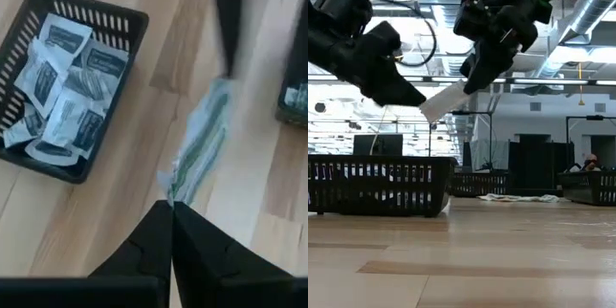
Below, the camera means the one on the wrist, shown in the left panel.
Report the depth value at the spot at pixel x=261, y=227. 273 millimetres
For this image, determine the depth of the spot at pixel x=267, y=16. 327 millimetres
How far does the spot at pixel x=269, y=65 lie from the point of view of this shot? 312 millimetres
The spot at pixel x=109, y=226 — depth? 275 millimetres
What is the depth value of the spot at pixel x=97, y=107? 280 millimetres
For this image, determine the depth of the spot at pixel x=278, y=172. 285 millimetres
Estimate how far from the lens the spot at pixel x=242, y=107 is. 301 millimetres
